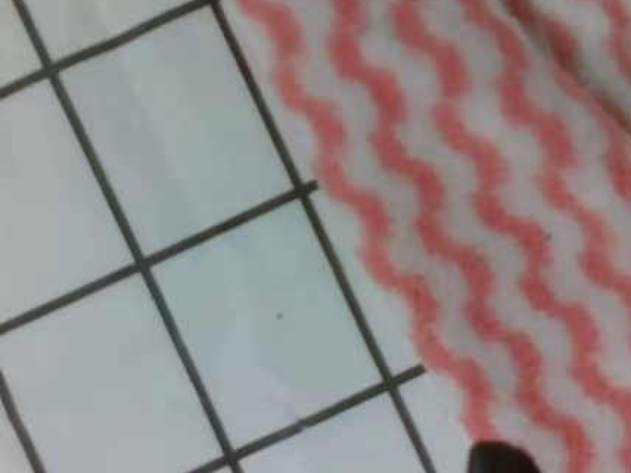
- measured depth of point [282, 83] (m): 0.204
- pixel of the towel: [531, 161]
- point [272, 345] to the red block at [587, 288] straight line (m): No red block visible
